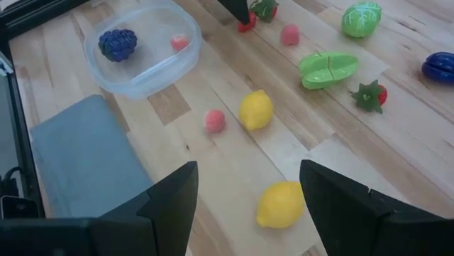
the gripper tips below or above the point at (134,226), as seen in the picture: Above
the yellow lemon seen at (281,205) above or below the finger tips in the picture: Below
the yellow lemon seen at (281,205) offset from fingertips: 4.1 cm right, then 9.2 cm down, then 8.9 cm forward
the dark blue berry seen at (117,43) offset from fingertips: 18.6 cm left, then 5.4 cm up, then 29.1 cm forward
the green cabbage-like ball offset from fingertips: 17.6 cm right, then 8.9 cm up, then 26.0 cm forward
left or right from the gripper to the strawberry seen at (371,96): Right
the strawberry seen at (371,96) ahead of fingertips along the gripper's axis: 17.6 cm
